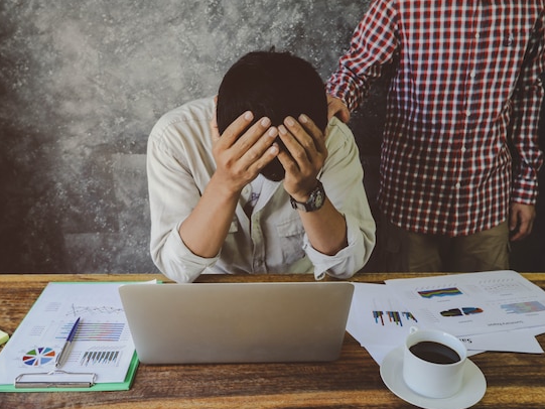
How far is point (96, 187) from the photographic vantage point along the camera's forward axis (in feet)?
7.17

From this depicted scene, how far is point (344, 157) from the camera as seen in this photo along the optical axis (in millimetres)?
1394

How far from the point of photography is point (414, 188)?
1.82m

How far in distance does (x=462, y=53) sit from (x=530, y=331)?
1.02 m

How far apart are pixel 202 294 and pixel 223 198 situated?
37 centimetres

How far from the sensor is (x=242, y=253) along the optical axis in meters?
1.45

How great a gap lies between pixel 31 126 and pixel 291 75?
1.47 meters

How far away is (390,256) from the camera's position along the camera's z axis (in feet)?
6.61

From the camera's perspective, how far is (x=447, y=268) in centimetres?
200

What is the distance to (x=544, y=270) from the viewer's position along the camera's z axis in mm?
2286

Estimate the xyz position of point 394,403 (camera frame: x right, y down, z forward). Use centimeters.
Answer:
(20, 33, 82)

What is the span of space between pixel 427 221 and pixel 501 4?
775 millimetres

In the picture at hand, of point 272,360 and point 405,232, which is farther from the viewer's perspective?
point 405,232

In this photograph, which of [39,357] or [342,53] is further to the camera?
[342,53]

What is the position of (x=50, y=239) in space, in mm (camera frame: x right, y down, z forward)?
(-1021, 160, 2286)

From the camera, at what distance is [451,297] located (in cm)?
113

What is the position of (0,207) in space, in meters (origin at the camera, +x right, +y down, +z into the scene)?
(-1.23, 0.01, 2.25)

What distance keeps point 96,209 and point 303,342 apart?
1.60 meters

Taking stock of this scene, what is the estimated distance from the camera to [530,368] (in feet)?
2.97

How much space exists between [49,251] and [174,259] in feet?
4.61

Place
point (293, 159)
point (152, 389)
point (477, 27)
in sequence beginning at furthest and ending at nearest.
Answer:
point (477, 27) → point (293, 159) → point (152, 389)

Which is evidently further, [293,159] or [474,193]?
[474,193]

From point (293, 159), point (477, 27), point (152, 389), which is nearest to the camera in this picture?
point (152, 389)
